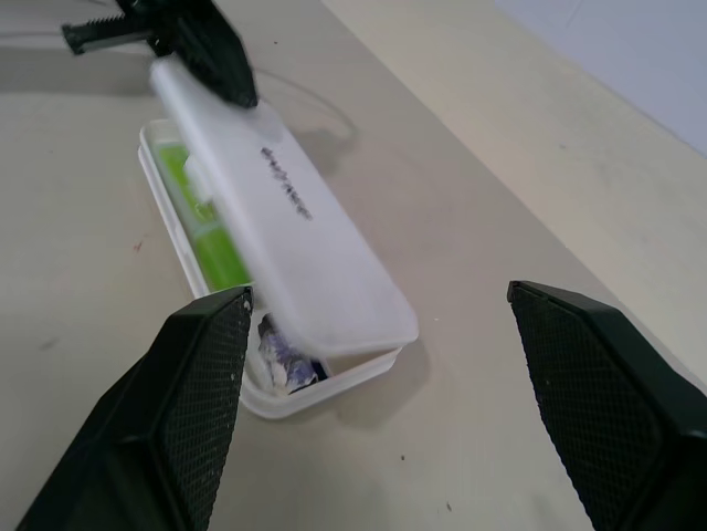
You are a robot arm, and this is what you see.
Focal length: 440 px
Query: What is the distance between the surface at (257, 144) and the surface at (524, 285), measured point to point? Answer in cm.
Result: Just about 18.9 centimetres.
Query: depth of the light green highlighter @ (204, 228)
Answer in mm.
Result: The depth is 231 millimetres.
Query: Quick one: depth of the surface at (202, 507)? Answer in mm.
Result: That's 69 millimetres.
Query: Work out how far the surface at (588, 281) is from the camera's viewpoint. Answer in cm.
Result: Around 34.4 centimetres.
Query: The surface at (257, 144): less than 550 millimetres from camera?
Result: Yes
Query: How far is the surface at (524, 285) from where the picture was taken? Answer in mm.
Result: Maybe 98 millimetres.
